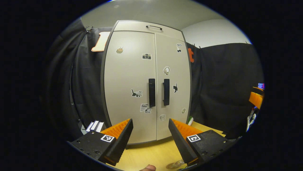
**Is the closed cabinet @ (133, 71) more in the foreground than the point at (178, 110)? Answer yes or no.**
yes

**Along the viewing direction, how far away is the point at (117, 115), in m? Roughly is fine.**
Around 0.30 metres.

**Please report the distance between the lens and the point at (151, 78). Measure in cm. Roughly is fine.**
About 33 centimetres.

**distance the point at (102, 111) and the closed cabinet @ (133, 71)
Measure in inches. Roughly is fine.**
I get 23 inches.

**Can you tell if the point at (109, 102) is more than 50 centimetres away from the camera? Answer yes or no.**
no

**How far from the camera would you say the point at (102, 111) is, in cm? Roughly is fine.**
About 60 centimetres from the camera.

